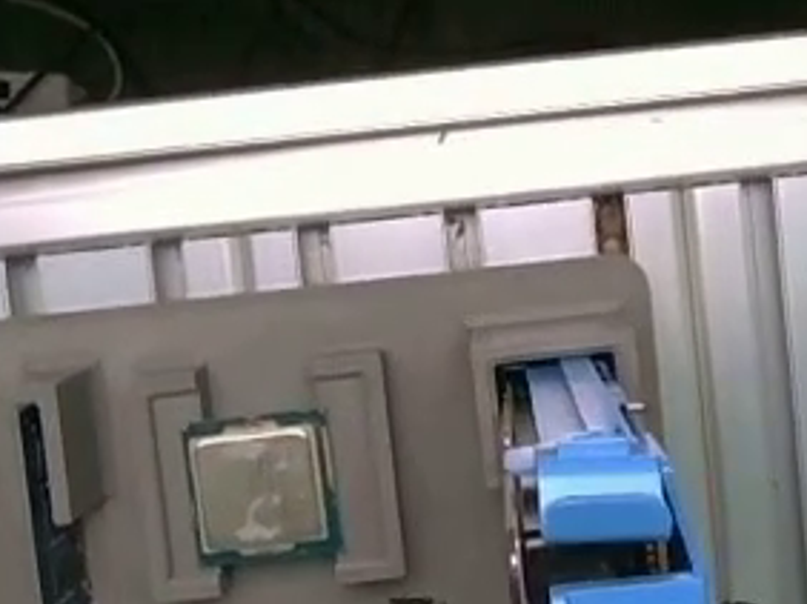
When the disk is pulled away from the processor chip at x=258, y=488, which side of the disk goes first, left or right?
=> right
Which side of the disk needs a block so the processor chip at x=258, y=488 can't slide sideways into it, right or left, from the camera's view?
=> left
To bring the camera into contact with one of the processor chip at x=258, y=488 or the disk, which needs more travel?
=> the processor chip
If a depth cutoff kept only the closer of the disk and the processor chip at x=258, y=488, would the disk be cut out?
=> no
